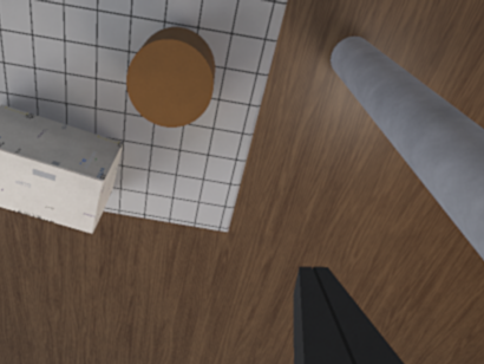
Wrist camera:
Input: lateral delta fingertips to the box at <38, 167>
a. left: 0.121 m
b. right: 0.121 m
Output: a
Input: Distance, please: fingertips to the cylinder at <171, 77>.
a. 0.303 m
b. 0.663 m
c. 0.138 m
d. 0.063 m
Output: c
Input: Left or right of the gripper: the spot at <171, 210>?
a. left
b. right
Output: a
